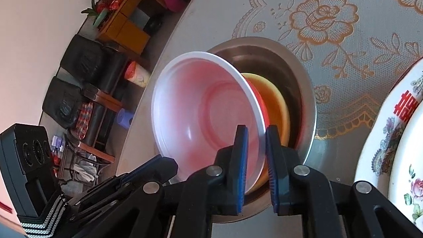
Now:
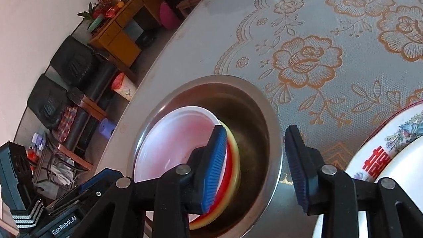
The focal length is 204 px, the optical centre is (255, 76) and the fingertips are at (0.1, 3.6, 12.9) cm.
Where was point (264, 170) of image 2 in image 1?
[298, 125]
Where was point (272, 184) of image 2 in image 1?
[308, 136]
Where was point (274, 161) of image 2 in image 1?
[309, 113]
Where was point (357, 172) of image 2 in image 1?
[388, 117]
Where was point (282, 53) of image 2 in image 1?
[299, 14]
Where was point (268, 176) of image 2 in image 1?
[304, 128]
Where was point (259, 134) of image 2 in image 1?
[288, 92]
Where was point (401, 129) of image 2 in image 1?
out of view
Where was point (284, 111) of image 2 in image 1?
[308, 68]
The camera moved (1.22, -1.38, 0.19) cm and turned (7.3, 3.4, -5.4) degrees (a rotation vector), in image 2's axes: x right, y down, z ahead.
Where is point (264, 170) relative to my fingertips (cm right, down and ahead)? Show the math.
Match in image 1: (298, 125)
Lens distortion: small
Corrected for the turn = (298, 125) rotated by (-7.3, -3.4, 5.4) degrees = (281, 156)
Parallax in x = 281 - 264 = 17 px
Pixels from centre = 281 - 255 = 26 px
Depth = (focal length × move right - pixels from centre × move ahead) / parallax = (204 × 1.22 - 26 × 0.19) / 17 = (248.88 - 4.94) / 17 = 243.94 / 17 = 14.3 cm
Right of the camera ≈ 0.7 cm
Down from the camera ≈ 7.2 cm
Offset = (right, down, depth) - fingertips = (0.7, 7.2, 14.3) - (0.1, 3.6, 12.9) = (0.6, 3.6, 1.4) cm
Between the fingers? no
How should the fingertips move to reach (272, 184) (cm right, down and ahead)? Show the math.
Match in image 1: (308, 136)
Lens distortion: too large to triangulate
Depth by eye ≈ 12.1 cm
Right of the camera ≈ 1.1 cm
Down from the camera ≈ 7.1 cm
Offset = (right, down, depth) - fingertips = (1.1, 7.1, 12.1) - (0.1, 3.6, 12.9) = (1.0, 3.5, -0.8) cm
Between the fingers? no
